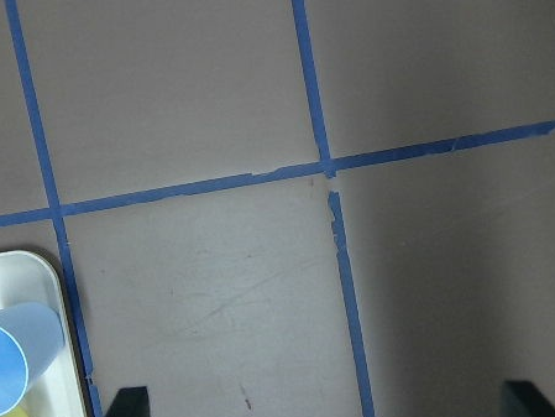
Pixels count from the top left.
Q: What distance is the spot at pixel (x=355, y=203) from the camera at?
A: The spot at pixel (x=355, y=203) sits about 0.475 metres away.
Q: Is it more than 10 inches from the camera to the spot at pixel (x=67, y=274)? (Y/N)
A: Y
